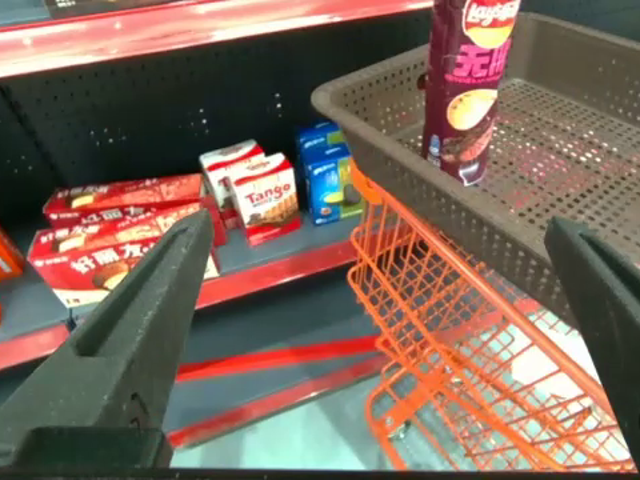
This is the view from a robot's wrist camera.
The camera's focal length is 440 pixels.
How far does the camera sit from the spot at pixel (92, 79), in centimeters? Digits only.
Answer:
66.4
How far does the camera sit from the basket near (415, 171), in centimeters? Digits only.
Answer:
34.2
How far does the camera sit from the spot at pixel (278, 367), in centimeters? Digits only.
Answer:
102.3
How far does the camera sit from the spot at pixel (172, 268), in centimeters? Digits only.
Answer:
10.1
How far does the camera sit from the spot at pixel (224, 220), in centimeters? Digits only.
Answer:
76.1
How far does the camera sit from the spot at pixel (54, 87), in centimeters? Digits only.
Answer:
65.6
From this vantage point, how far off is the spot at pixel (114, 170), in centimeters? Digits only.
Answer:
77.7
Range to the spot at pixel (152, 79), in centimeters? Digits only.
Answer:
68.5
